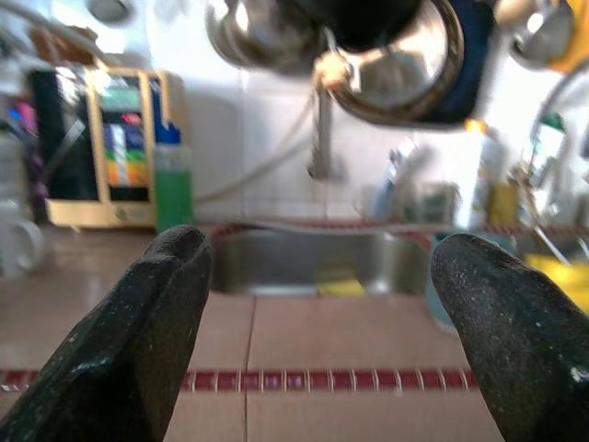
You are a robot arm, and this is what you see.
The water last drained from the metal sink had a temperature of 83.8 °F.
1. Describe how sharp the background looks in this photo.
The background is blurry and out of focus.
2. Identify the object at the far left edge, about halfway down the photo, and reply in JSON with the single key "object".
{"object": "white mug"}
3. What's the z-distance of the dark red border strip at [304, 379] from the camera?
The camera is 31.2 cm from the dark red border strip at [304, 379].
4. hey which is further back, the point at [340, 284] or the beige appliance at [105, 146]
The point at [340, 284], it's more distant.
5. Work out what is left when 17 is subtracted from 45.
Subtracting 17 from 45 leaves 28.
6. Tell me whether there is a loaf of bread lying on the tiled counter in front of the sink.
No, there isn't.
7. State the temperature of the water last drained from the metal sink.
The water last drained from the metal sink was at 83.8 °F.
